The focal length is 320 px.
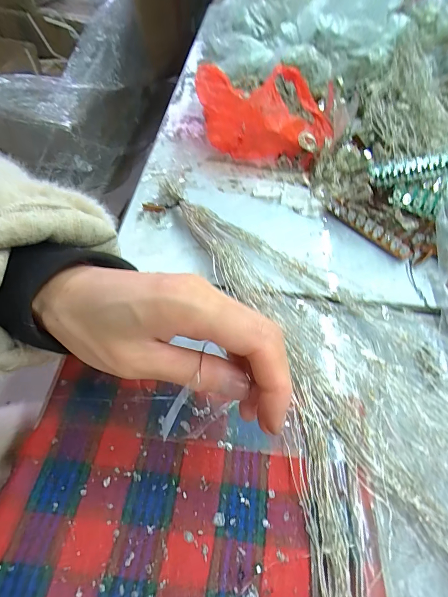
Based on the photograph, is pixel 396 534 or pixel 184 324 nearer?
pixel 184 324

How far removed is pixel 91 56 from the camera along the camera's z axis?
149.0 centimetres

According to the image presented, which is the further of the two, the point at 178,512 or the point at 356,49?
the point at 356,49

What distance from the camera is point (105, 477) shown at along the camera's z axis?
18.0cm

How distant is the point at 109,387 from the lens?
208 millimetres

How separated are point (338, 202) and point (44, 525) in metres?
0.33

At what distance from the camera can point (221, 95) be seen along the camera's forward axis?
1.064ft

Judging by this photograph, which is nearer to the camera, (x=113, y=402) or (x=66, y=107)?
(x=113, y=402)

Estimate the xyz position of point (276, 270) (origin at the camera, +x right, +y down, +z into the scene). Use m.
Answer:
(0.044, -0.023, 0.267)

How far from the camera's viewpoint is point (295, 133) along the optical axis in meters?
0.34

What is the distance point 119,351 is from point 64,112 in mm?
1565

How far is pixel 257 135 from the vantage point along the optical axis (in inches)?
13.84

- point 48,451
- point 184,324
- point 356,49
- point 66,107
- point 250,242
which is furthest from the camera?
point 66,107

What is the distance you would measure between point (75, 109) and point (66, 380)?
152.7 cm

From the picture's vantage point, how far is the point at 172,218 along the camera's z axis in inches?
11.98

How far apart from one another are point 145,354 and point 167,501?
9.3 centimetres

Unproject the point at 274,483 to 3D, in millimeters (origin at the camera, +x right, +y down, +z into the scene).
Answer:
(29, 106, 184)

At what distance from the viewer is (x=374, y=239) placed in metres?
0.30

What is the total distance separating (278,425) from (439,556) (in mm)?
129

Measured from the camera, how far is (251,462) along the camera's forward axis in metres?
0.19

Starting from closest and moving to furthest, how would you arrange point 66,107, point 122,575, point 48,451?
point 122,575 → point 48,451 → point 66,107

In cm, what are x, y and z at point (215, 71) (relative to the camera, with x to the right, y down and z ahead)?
(-1.0, -25.6, 36.4)

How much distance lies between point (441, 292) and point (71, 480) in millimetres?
301
